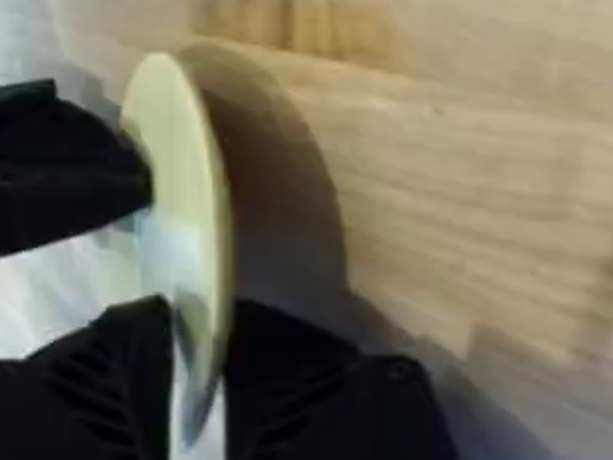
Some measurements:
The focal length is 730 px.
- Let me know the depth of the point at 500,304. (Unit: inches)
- Its depth is about 5.9 inches.
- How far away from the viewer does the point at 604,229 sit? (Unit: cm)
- The camera is 13.1 centimeters from the point at 604,229.
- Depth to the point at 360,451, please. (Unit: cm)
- Around 13.7 centimeters.
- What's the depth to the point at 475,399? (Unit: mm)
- Roughly 159 millimeters.
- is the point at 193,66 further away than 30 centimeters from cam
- nope
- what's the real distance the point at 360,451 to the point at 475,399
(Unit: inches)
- About 1.3 inches apart.
